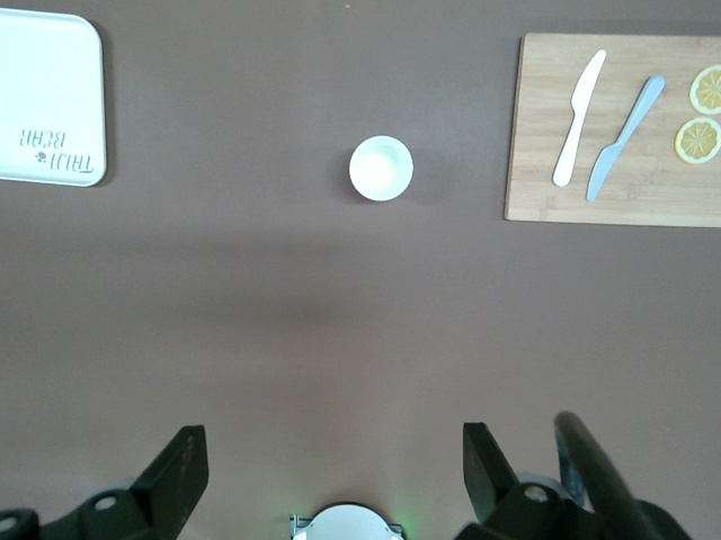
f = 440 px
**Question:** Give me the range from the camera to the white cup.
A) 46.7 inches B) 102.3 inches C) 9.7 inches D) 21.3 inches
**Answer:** D

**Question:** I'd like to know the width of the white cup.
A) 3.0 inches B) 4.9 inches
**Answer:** A

